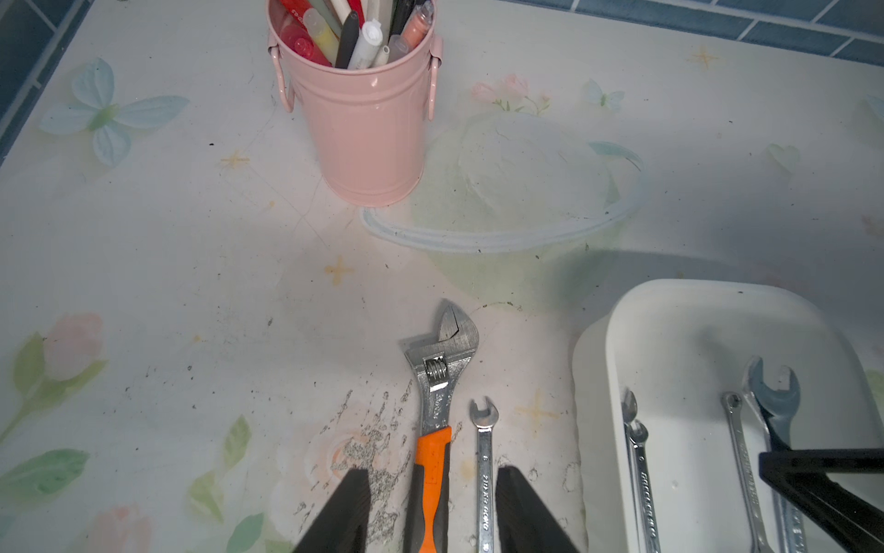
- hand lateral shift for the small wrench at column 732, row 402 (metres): 0.24 to the right
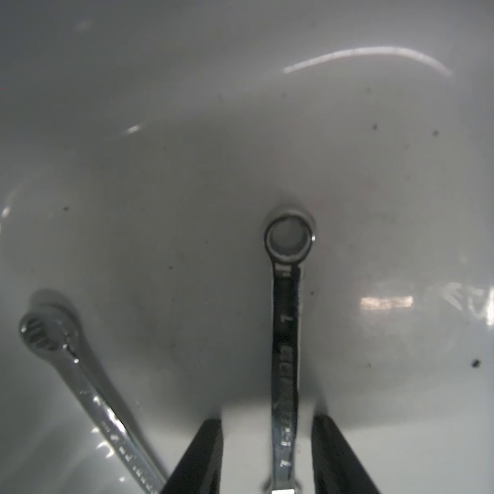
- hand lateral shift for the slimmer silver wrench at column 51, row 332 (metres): 0.06 to the left
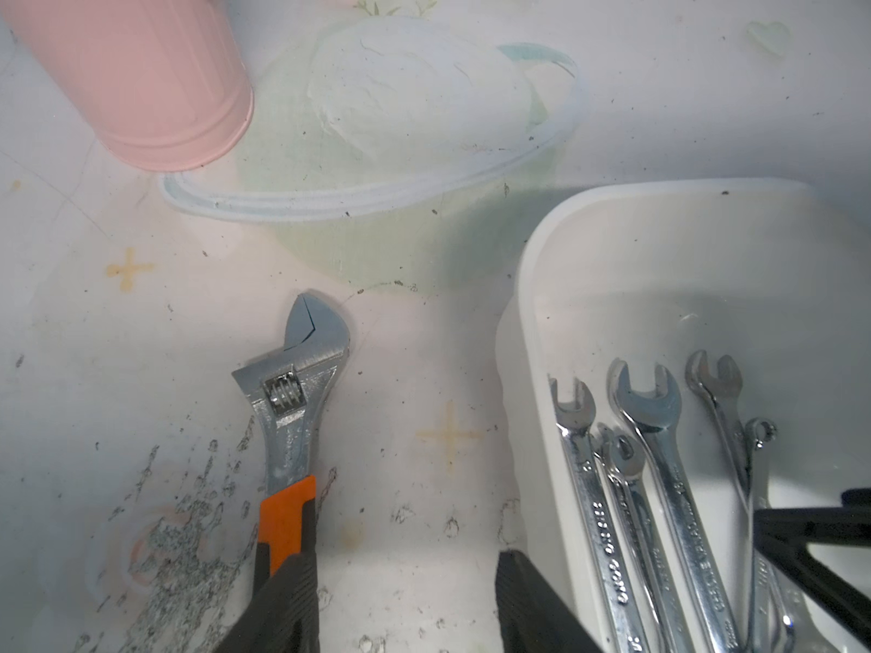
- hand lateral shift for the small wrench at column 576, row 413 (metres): 0.09 to the right
